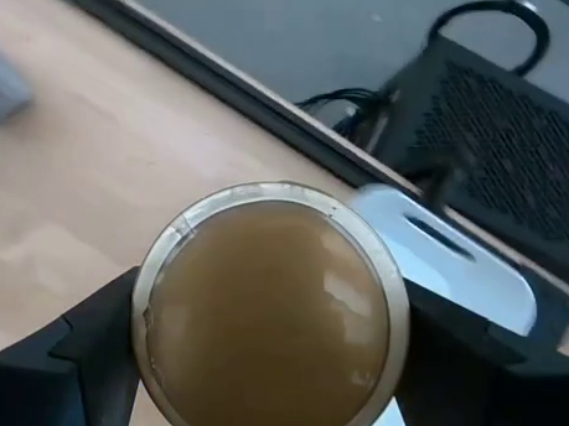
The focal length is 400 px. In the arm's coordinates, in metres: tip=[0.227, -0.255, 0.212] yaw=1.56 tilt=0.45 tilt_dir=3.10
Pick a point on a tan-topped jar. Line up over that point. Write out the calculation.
Tan-topped jar: pixel (268, 315)
Where the gripper would land: (265, 283)
Offset right in the image ≈ -0.002 m
Offset up in the image ≈ -0.004 m
Image right, in the arm's axes = (cos(yaw), sin(yaw)) = (cos(1.56), sin(1.56)) = (0.011, 1.000)
Image up, in the arm's axes = (-sin(yaw), cos(yaw)) = (-1.000, 0.011)
Move = offset right * image right + offset up * image up = -0.002 * (0.011, 1.000) + (-0.004) * (-1.000, 0.011) = (0.004, -0.002) m
Goal = tip + move = (0.227, -0.255) + (0.004, -0.002) = (0.231, -0.257) m
Distance to move = sqrt(0.004^2 + (-0.002)^2) = 0.004 m
Lined up already (within 0.02 m)? 0.004 < 0.02, so yes
